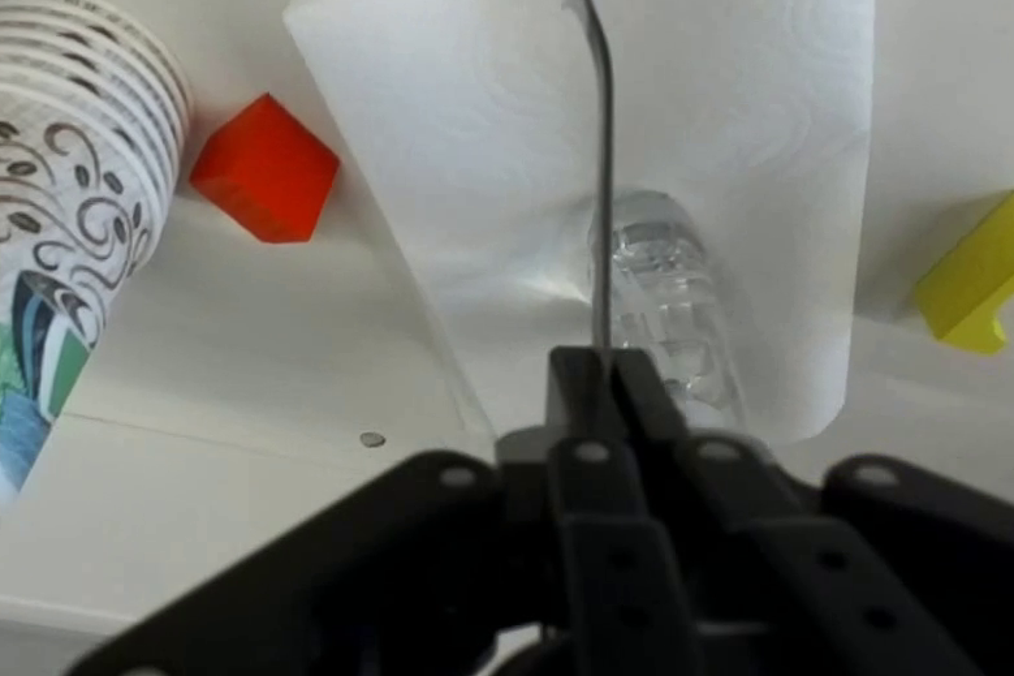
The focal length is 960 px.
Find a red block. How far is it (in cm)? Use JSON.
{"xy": [267, 171], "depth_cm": 34.3}
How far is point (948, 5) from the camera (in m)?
0.314
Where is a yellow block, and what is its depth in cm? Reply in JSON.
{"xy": [1008, 268], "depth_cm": 36.7}
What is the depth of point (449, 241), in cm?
38.3
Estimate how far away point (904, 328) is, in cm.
43.0
